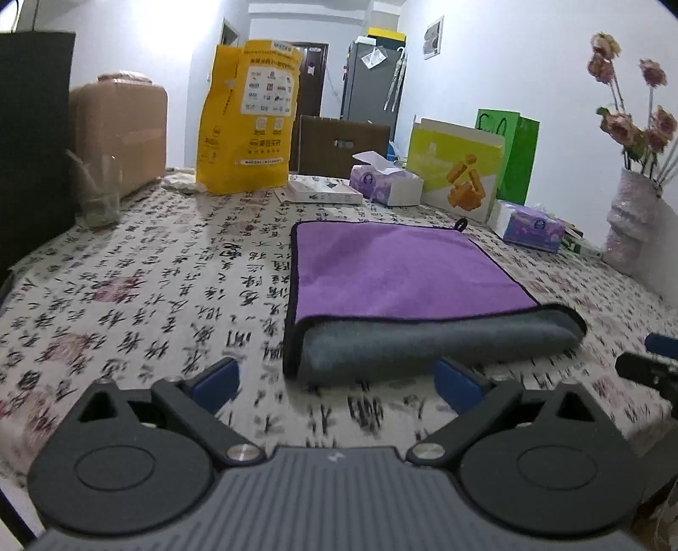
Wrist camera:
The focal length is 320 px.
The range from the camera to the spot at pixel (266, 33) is 140 in.
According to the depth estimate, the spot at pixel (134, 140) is 19 in from the camera.
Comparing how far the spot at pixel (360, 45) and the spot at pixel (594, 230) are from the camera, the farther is the spot at pixel (360, 45).
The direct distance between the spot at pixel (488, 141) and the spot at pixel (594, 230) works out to 20 in.
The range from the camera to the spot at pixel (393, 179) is 23 in.
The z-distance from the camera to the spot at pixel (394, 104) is 111 in.
